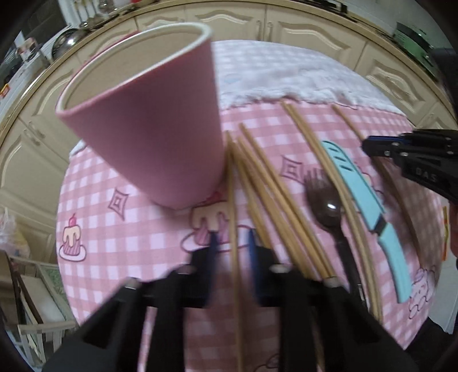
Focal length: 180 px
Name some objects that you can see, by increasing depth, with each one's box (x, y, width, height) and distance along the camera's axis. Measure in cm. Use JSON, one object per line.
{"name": "pink cup", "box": [56, 23, 168, 186], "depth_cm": 4.8}
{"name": "wooden chopstick", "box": [226, 131, 19, 241], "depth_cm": 11.8}
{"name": "wooden chopstick", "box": [282, 102, 101, 220], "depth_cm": 12.1}
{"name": "wooden chopstick", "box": [239, 123, 96, 156], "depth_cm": 12.6}
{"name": "wooden chopstick", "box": [227, 132, 46, 117], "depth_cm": 13.3}
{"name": "wooden chopstick", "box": [234, 141, 82, 137], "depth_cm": 14.6}

